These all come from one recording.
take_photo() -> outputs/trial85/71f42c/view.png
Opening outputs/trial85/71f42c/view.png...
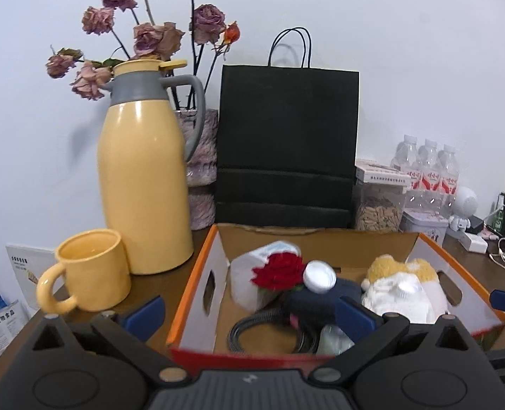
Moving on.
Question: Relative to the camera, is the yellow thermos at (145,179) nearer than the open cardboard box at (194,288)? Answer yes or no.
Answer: no

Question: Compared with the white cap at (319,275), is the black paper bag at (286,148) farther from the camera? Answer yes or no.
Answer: yes

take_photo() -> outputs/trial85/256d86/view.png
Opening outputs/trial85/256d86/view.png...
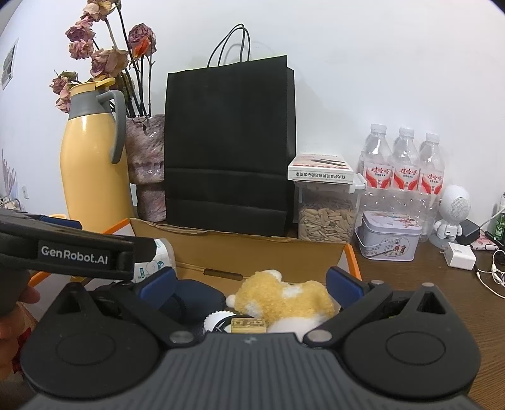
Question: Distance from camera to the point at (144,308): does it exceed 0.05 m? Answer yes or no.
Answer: yes

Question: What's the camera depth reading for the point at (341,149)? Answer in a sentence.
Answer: The camera is separated from the point at (341,149) by 0.453 m.

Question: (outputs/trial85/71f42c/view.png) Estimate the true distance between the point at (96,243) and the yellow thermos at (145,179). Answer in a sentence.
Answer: The distance from the point at (96,243) to the yellow thermos at (145,179) is 0.117 m.

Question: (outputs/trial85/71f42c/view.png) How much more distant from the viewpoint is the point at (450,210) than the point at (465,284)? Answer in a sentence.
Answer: The depth of the point at (450,210) exceeds that of the point at (465,284) by 0.298 m.

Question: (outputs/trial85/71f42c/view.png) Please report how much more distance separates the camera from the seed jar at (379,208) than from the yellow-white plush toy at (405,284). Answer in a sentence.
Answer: Relative to the camera, the seed jar at (379,208) is deeper than the yellow-white plush toy at (405,284) by 0.233 m.

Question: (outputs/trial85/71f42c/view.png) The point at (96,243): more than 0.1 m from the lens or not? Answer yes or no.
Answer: yes

